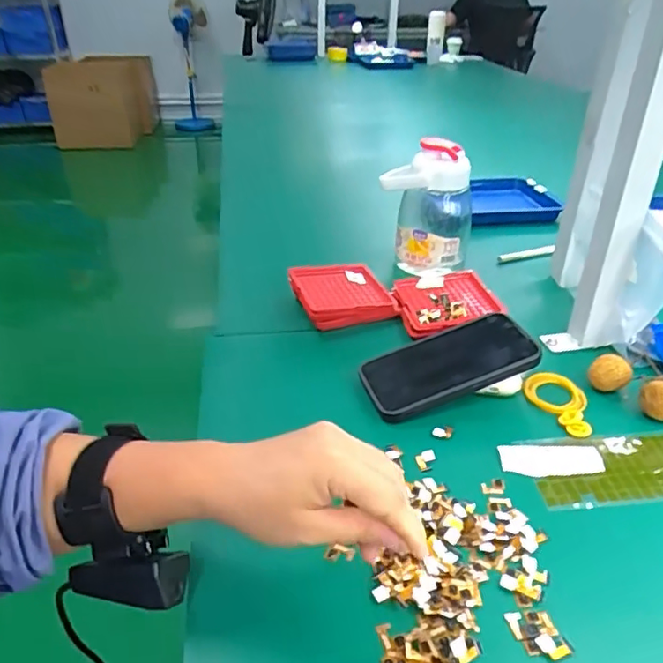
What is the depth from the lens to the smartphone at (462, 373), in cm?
53.3
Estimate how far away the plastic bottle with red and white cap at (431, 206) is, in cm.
70.7
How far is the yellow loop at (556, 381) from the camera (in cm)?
53.7
